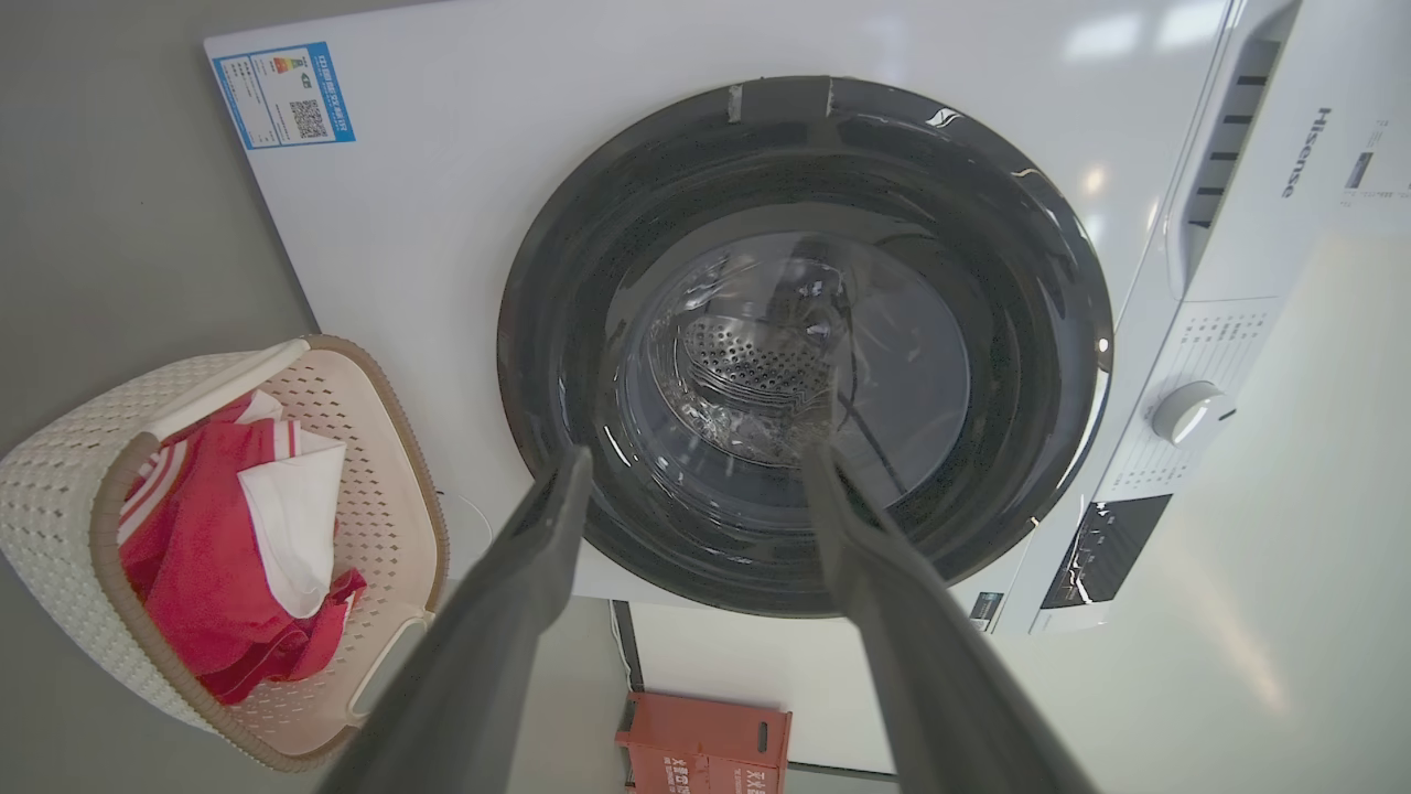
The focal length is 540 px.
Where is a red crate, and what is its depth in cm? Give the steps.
Location: (707, 750)
Edges: (616, 742), (787, 742)
Apparent size = 787 - 616 = 171 px
Physical size: about 46.7 cm
Distance = focal length * physical size / apparent size = 540 * 46.7 / 171 = 147.5 cm
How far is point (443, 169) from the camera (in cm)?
41.2
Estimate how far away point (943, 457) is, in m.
0.493
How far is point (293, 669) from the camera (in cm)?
42.8
